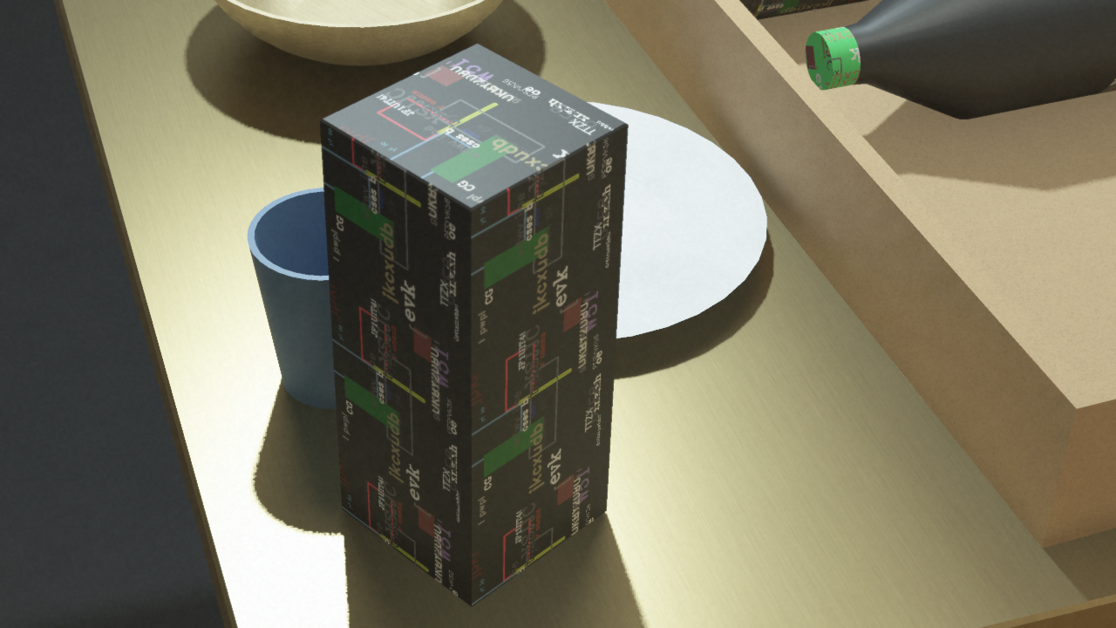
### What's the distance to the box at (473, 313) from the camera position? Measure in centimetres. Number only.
68.4

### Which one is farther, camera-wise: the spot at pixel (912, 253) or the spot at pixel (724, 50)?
spot at pixel (724, 50)

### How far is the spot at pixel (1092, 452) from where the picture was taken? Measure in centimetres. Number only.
78.2

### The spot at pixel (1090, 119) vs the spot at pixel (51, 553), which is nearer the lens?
spot at pixel (1090, 119)

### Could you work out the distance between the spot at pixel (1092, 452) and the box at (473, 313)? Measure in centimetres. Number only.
26.4

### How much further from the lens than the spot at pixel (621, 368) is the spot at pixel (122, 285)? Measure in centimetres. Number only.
145.9

